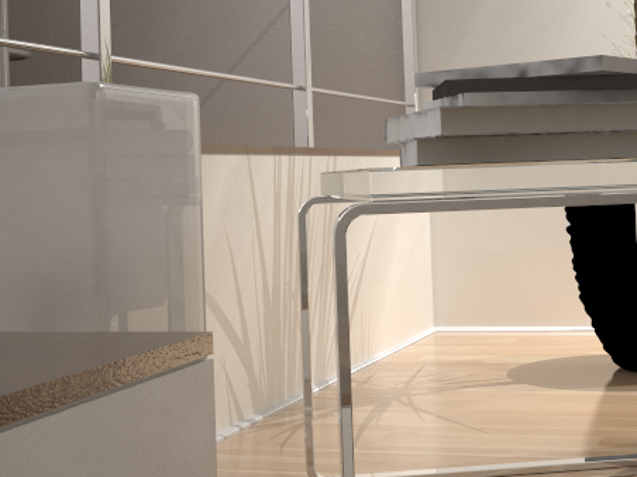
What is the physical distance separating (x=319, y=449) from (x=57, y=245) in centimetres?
89

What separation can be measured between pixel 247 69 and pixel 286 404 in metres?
1.30

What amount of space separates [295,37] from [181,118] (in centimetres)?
125

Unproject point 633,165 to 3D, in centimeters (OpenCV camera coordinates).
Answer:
(28, -6, 107)

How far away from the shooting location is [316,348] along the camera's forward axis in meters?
2.34

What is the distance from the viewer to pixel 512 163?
42.0 inches

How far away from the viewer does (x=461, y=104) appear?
1.16m

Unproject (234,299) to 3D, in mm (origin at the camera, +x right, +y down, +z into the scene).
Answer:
(-132, 95, 2003)

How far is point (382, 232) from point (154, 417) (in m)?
2.05

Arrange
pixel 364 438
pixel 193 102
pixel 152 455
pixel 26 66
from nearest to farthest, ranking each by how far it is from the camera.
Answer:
pixel 152 455 < pixel 193 102 < pixel 364 438 < pixel 26 66

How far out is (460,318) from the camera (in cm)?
308

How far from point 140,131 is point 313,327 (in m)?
1.30

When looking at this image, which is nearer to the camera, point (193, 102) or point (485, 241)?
point (193, 102)

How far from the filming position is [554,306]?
300cm

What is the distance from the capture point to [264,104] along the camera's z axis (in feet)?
10.6

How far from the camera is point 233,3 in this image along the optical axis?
3.25 meters

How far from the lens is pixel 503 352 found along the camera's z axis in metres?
2.69

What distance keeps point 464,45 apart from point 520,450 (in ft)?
4.95

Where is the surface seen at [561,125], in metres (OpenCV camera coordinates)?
(0.23, -0.11, 1.14)

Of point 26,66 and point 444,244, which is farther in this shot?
point 26,66

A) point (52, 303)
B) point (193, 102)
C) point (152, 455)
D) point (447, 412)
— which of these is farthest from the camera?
point (447, 412)

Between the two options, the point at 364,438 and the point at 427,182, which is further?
the point at 364,438

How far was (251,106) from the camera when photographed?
325 centimetres
